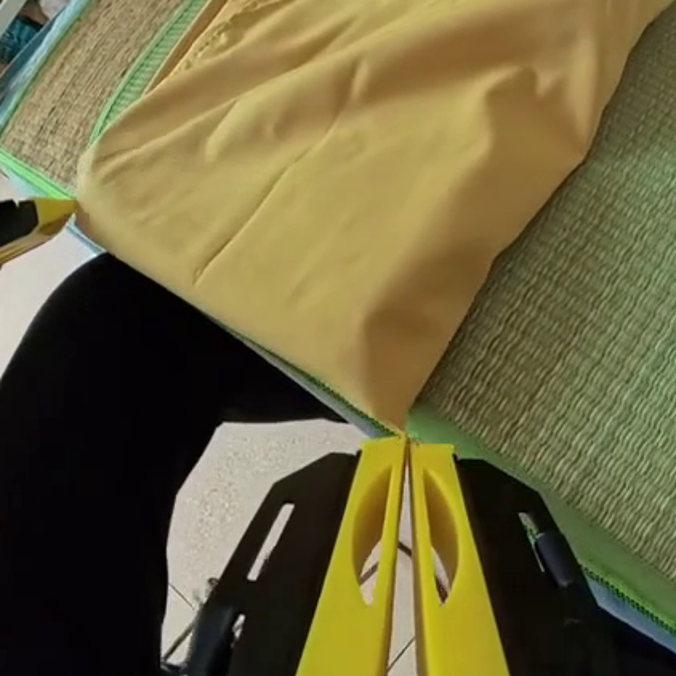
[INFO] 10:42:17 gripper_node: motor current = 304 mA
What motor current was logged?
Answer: The logged motor current was 304 mA.
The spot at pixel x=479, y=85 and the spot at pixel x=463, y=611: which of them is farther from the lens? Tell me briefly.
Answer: The spot at pixel x=479, y=85, by depth.
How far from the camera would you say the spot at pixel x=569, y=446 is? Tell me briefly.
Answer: 19.9 centimeters, roughly.
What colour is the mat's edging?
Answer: Bright green
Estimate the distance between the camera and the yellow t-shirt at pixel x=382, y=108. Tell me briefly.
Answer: About 27.6 centimeters.
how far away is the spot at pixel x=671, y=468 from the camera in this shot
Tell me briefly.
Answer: Roughly 17.5 centimeters.
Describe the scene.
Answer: A piece of yellow fabric lies on a woven mat with green edging, with a gripper pinching its near corner. Another gripper tip is at the fabric's left corner. A person's dark-clothed leg and a pale floor are visible below.
